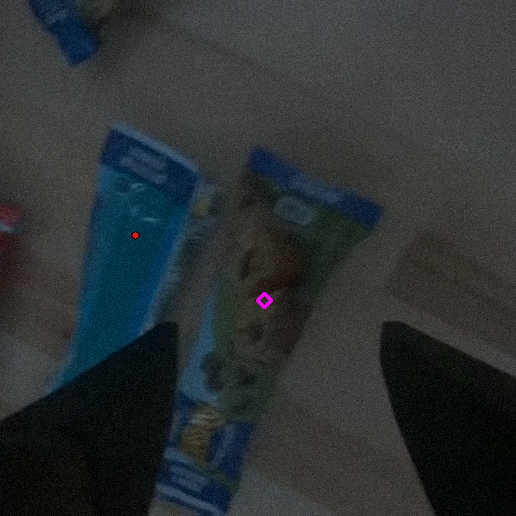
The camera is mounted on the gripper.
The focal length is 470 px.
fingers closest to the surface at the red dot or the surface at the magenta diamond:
The surface at the magenta diamond
